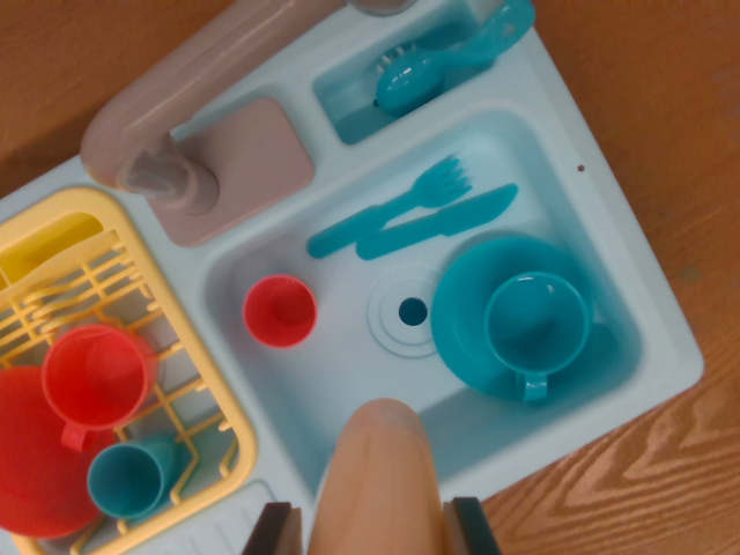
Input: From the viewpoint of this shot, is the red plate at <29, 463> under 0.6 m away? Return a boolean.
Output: true
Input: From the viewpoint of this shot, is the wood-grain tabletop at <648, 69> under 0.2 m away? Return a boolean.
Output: false
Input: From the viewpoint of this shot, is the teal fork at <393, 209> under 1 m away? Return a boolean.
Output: true
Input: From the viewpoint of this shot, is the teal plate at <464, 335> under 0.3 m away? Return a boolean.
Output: false
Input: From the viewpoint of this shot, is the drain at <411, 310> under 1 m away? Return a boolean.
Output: true
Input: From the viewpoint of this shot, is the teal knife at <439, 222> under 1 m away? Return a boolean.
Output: true
